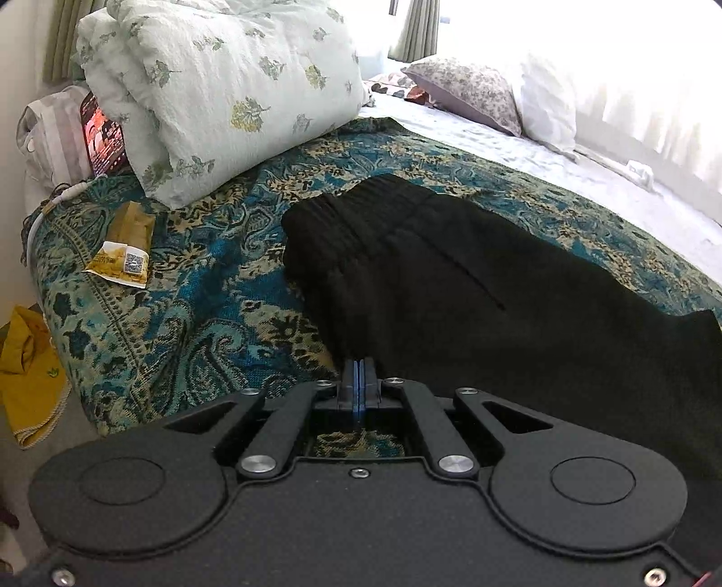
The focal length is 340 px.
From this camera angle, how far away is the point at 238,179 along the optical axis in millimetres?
341

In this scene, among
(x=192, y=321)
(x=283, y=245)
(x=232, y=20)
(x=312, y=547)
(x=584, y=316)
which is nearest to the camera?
(x=312, y=547)

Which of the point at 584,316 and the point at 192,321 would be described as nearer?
the point at 192,321

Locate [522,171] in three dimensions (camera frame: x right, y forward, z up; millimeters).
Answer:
(293, 533, 204)

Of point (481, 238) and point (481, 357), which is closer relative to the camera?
point (481, 357)

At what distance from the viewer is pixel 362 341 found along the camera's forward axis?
0.17 metres

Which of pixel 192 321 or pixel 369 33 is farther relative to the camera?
pixel 369 33

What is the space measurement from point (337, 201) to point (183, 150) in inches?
6.65

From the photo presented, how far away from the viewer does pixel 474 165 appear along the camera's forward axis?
0.49 meters

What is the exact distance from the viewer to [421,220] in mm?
228

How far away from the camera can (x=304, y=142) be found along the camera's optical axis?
44.9cm

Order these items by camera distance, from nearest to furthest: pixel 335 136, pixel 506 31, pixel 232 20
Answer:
pixel 232 20 → pixel 335 136 → pixel 506 31

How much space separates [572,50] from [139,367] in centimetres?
177.8

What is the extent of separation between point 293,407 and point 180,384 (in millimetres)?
101

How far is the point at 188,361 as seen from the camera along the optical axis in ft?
0.53

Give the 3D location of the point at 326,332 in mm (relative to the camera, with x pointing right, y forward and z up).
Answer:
(-18, 184, -26)

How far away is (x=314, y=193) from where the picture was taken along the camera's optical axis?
0.34 meters

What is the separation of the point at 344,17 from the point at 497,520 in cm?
69.1

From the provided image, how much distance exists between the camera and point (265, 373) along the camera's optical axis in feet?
0.54

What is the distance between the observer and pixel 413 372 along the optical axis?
0.16 m

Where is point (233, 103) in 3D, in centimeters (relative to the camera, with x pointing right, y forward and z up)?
(-13.0, 29.5, 18.7)

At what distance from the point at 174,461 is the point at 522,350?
0.18m
